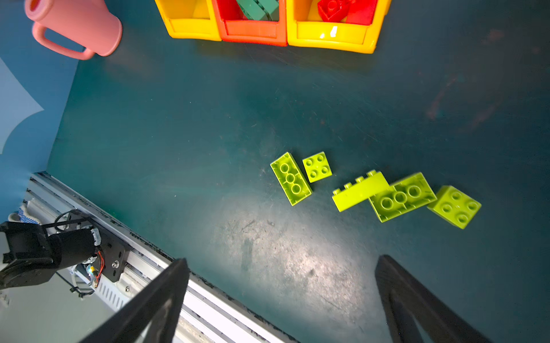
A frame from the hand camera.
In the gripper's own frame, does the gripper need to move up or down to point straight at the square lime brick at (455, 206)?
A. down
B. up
A. down
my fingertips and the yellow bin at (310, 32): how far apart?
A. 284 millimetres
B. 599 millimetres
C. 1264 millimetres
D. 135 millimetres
A. 284 millimetres
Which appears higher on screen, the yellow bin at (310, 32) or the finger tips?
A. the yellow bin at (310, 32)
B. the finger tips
A. the yellow bin at (310, 32)
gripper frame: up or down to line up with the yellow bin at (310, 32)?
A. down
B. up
B. up
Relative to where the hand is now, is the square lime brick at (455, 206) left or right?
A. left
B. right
B. right
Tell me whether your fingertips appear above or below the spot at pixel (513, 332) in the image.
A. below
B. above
B. above
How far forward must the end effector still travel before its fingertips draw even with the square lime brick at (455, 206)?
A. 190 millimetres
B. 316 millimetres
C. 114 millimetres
C. 114 millimetres
